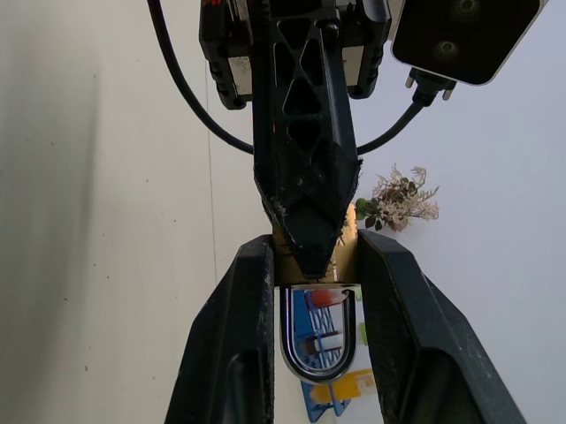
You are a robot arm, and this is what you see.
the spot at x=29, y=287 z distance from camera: 0.18 meters
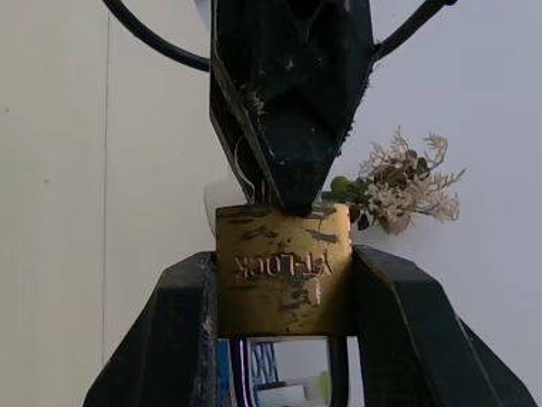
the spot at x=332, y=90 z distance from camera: 0.10 meters
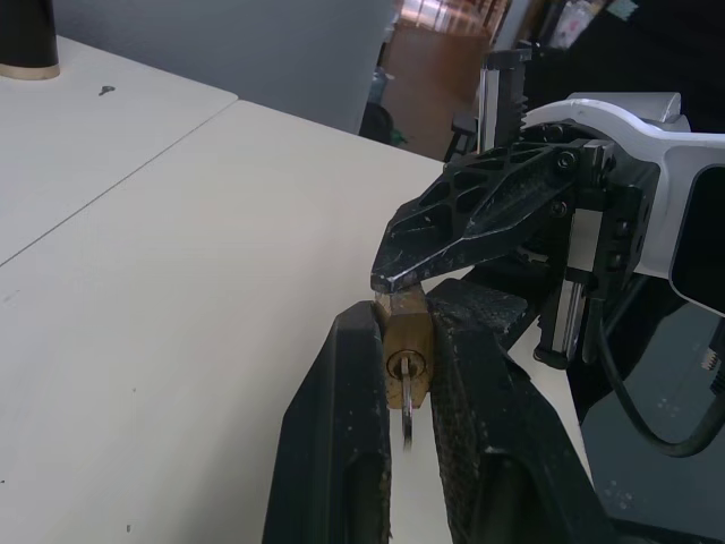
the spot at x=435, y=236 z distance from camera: 0.10 meters
